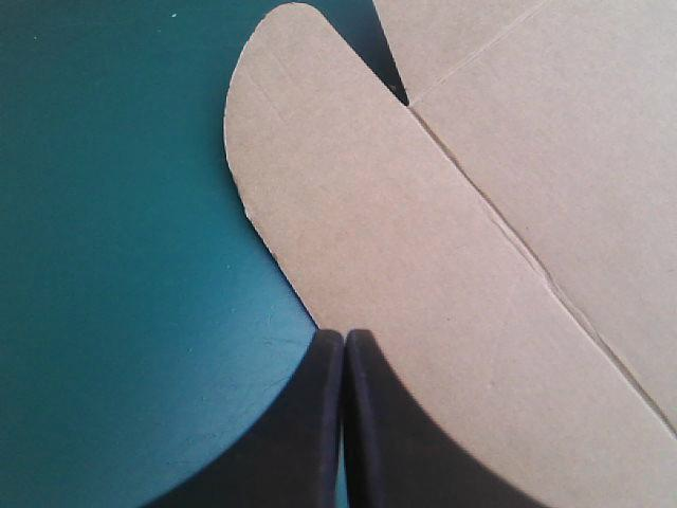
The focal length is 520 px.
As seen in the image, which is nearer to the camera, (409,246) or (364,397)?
(364,397)

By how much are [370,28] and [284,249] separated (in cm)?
15.9

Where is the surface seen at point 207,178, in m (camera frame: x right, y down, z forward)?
(-0.069, -0.027, 0.279)

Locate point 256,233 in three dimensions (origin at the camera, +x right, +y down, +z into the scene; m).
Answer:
(-0.042, 0.002, 0.269)

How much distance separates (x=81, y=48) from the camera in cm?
31.2

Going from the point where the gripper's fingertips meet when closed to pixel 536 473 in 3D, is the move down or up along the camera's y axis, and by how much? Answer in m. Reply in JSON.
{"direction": "down", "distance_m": 0.071}

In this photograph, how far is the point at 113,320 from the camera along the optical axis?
24.3 centimetres

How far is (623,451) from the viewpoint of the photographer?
219 millimetres

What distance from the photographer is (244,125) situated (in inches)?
11.16

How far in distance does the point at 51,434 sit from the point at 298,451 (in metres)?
0.196

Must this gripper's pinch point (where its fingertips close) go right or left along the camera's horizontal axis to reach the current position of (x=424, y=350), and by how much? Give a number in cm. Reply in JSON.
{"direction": "right", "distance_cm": 3.9}

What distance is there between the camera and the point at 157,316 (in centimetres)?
24.5

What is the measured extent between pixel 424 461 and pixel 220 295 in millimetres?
194

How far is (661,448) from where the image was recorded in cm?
21.8

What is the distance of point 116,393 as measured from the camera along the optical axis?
0.229m

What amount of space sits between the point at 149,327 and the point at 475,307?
0.150m

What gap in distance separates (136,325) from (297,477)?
0.198 metres

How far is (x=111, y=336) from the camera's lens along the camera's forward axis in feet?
0.785

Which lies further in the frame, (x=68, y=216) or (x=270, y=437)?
(x=68, y=216)

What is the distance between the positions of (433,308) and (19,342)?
188mm

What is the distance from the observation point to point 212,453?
224mm

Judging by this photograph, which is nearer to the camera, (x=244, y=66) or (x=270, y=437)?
(x=270, y=437)

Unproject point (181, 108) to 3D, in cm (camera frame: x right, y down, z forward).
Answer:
(-8.8, -6.8, 29.7)

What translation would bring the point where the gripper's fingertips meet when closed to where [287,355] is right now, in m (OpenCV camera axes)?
(-0.025, 0.026, 0.122)

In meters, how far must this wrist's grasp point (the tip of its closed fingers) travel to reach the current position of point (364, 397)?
0.034
